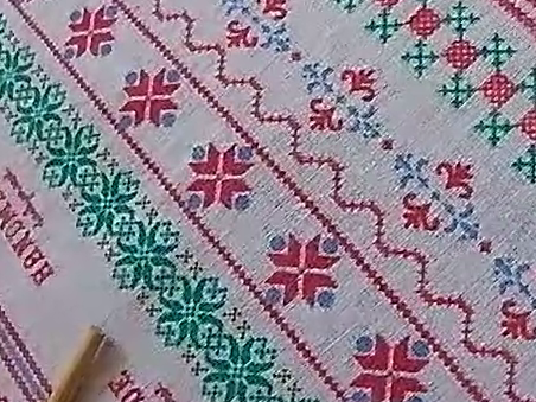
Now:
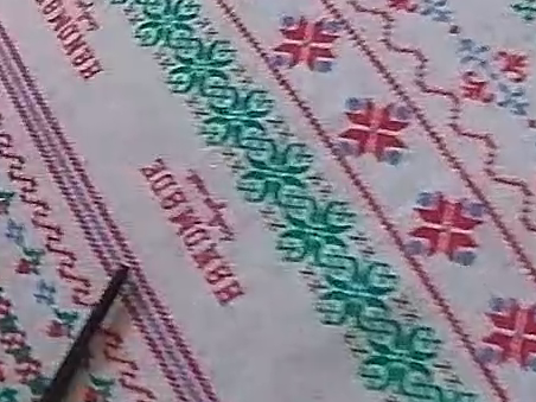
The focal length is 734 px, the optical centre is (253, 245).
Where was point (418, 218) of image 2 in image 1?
[192, 173]
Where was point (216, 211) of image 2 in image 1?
[27, 201]
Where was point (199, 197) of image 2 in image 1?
[14, 191]
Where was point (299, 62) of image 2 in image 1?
[84, 50]
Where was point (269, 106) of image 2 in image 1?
[63, 97]
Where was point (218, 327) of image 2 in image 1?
[36, 307]
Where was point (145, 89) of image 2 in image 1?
out of view
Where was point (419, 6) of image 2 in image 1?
out of view
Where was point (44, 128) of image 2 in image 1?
out of view
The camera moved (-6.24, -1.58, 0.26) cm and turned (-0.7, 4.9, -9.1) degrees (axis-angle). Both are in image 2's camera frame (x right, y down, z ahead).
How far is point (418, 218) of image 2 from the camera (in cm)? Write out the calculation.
Same point in image 1: (192, 173)
Lens distortion: small
Corrected for the turn = (192, 173) rotated by (0.7, -4.9, 9.1) degrees = (141, 149)
Shift in x = 141 − 418 = -277 px
Pixels from centre = 141 − 253 = -112 px
Depth = (focal length × move right − pixels from centre × move ahead) ÷ shift = (734 × (-6.24) − (-112) × 0.26) ÷ (-277) = (-4580.16 − (-29.12)) ÷ (-277) = -4551.04 ÷ (-277) = 16.4 cm
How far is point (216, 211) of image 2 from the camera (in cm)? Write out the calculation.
Same point in image 1: (27, 201)
Lens distortion: too large to triangulate
Depth ≈ 17.4 cm
